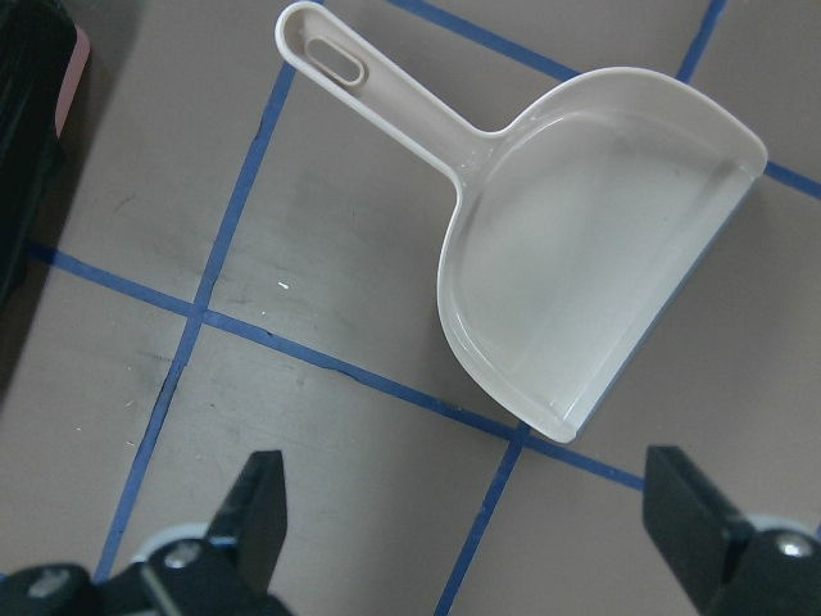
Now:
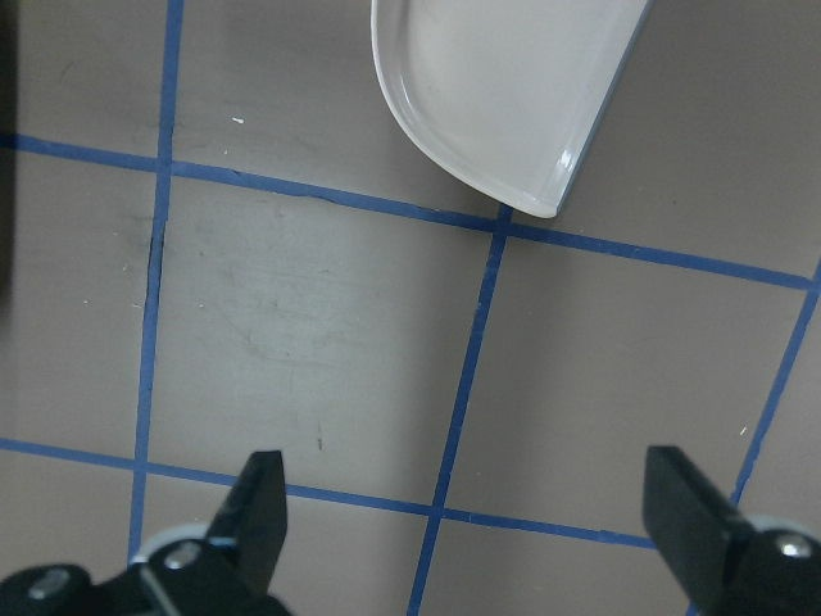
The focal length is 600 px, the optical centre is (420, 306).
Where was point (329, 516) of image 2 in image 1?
out of view
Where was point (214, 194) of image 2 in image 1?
[241, 350]
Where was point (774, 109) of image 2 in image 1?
[796, 379]
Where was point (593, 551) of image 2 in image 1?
out of view
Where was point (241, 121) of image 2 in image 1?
[286, 287]
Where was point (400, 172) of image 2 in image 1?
[431, 366]
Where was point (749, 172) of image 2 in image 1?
[765, 432]
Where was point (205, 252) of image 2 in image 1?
[217, 403]
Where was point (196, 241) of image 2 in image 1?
[210, 392]
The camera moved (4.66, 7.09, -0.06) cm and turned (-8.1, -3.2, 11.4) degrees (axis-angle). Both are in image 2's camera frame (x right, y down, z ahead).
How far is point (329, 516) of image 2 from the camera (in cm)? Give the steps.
In image 1: out of view, so can't triangulate
Depth ≈ 48.8 cm
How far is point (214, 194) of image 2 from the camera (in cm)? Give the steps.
In image 1: (241, 350)
Lens distortion: small
With the camera's turn undone = (241, 350) rotated by (8.1, 3.2, -11.4) degrees = (281, 296)
Parallax in y = 296 − 194 = 102 px
Pixels from centre = 296 − 306 = -10 px
Depth = (focal length × move down − pixels from centre × move ahead) ÷ parallax = (600 × 7.09 − (-10) × (-0.06)) ÷ 102 = (4254 − 0.6) ÷ 102 = 4253.4 ÷ 102 = 41.7 cm
